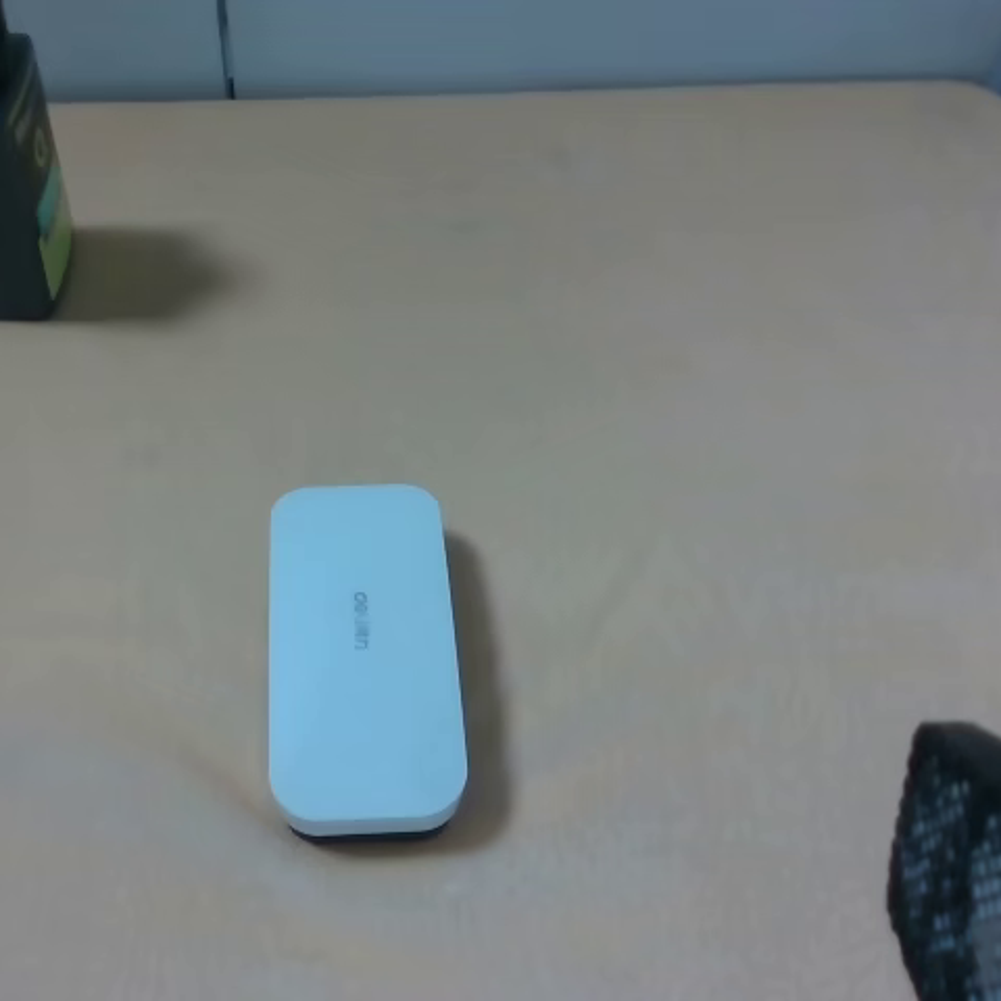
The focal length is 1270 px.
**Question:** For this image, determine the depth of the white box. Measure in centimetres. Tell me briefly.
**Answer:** 38.5 centimetres.

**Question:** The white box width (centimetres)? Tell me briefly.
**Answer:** About 5.7 centimetres across.

